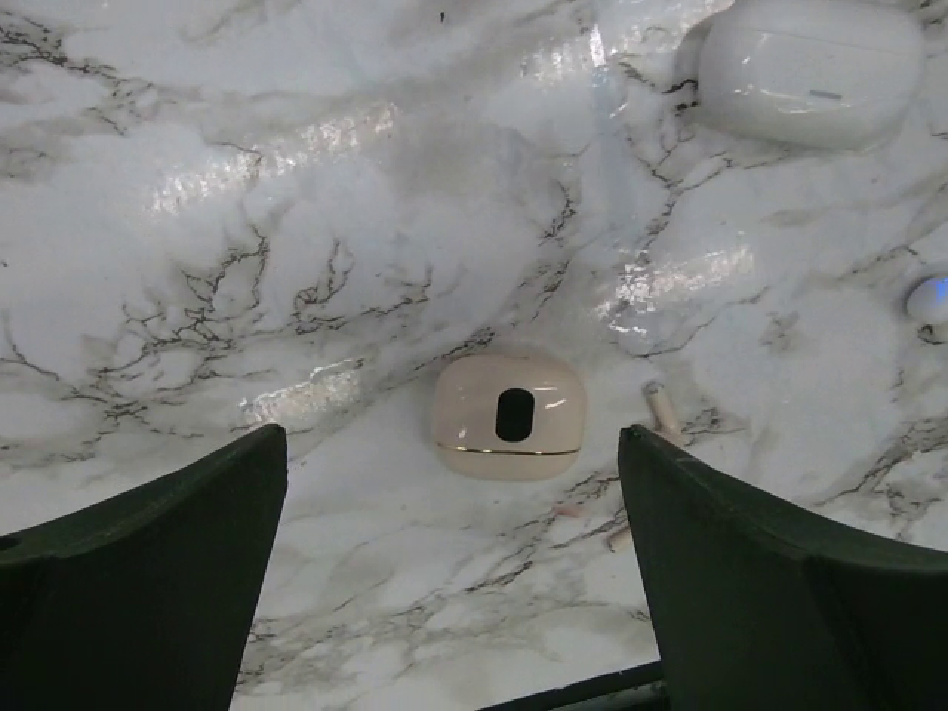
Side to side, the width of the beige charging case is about 52 mm.
